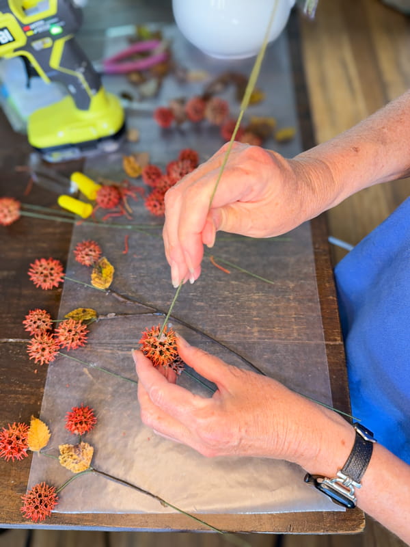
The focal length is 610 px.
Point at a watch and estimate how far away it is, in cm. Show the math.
Location: (348, 472)
Edge pixels: (330, 498), (372, 433)
Size in pixels = √((372 - 330)² + (498 - 433)²) = 77 px
Actual size ≈ 6.1 cm
Distance from the camera = focal length × actual size / size in pixels = 610 × 6.1 / 77 = 48.3 cm
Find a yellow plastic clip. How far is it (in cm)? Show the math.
Location: (75, 206)
Edge pixels: (58, 198), (91, 212)
Size in pixels = √((91 - 58)² + (212 - 198)²) = 36 px
Actual size ≈ 3.6 cm
Distance from the camera = focal length × actual size / size in pixels = 610 × 3.6 / 36 = 61.0 cm
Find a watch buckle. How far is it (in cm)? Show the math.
Location: (343, 485)
Edge pixels: (324, 478), (354, 491)
Size in pixels = √((354 - 324)² + (491 - 478)²) = 33 px
Actual size ≈ 2.6 cm
Distance from the camera = focal length × actual size / size in pixels = 610 × 2.6 / 33 = 48.1 cm
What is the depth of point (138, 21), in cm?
78.0
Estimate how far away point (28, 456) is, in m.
0.514
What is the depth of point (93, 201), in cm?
63.0
